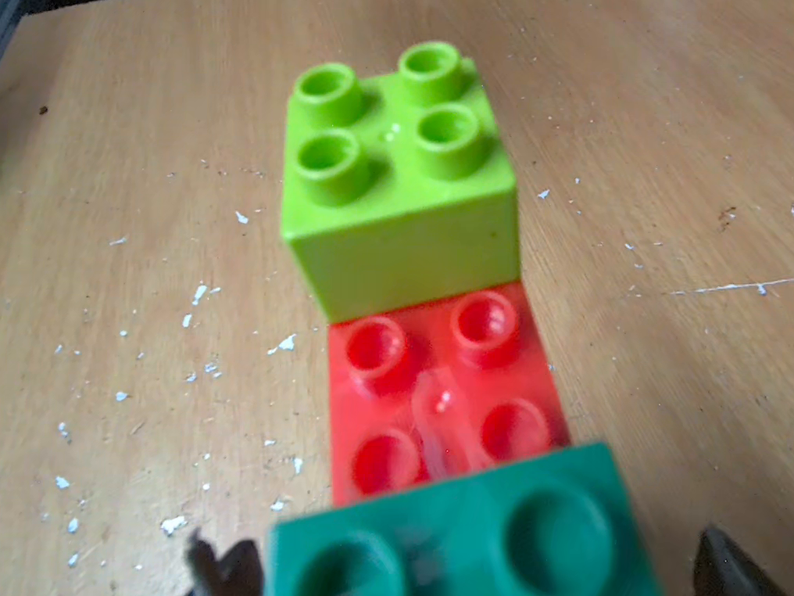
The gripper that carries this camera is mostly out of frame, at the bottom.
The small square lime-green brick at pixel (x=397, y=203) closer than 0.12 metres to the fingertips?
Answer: Yes.
